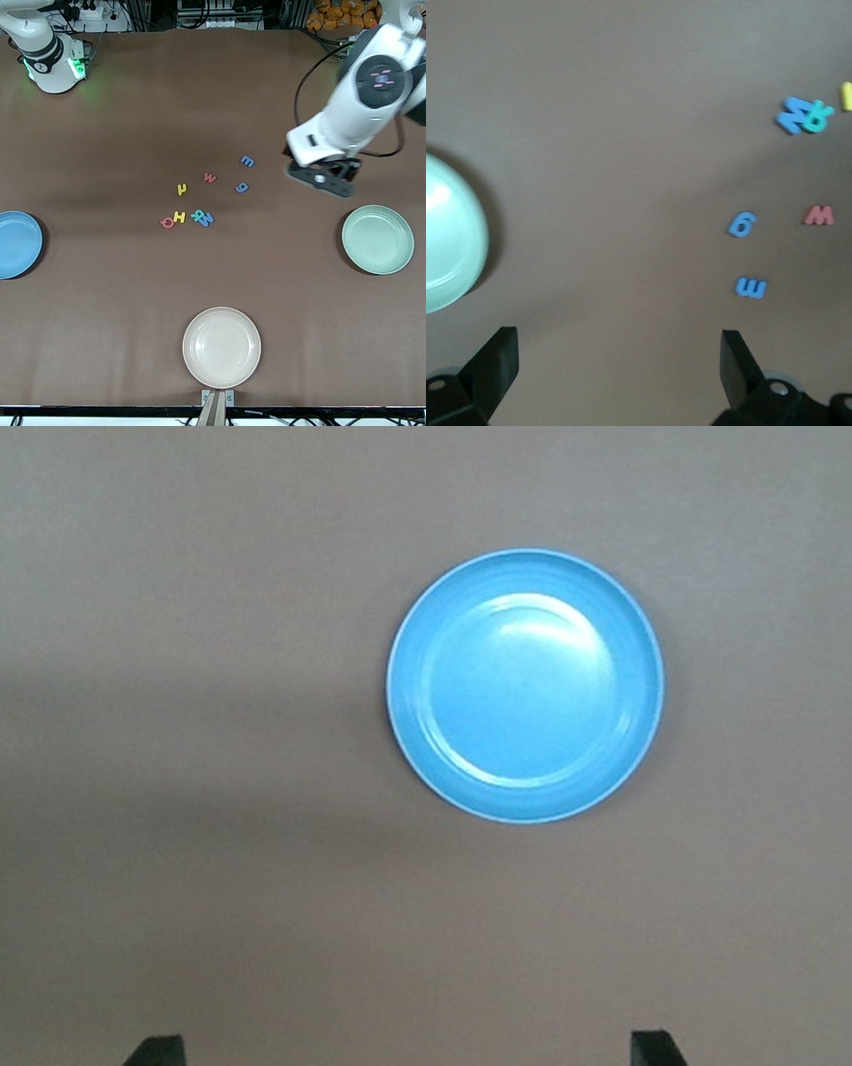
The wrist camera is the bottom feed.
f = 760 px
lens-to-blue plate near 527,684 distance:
56 cm
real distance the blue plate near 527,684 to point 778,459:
23 cm
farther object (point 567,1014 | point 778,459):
Point 567,1014
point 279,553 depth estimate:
57 cm
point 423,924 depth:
60 cm
